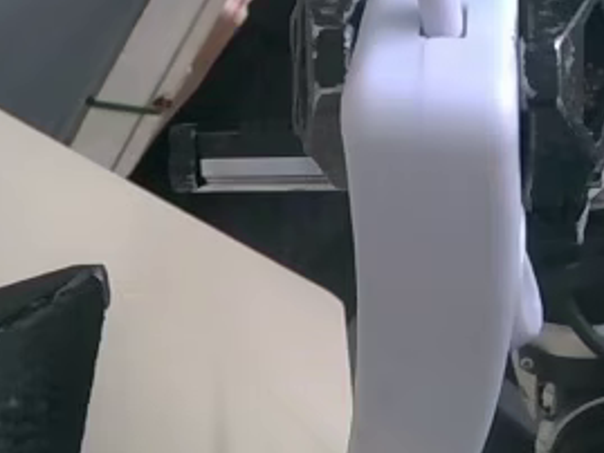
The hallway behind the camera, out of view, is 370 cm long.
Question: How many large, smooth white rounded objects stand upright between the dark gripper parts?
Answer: There is one large, smooth white object between them.

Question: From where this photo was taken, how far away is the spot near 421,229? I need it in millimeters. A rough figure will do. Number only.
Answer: 75

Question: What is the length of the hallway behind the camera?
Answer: 370 cm

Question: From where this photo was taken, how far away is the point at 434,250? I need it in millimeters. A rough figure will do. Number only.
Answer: 76

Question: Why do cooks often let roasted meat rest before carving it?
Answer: Resting helps the meat hold on to its juices when it is cut.

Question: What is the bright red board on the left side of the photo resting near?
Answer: The board on the left is not bright red; it is a pale cream colour.

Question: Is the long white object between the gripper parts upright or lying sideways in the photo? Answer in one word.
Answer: Upright

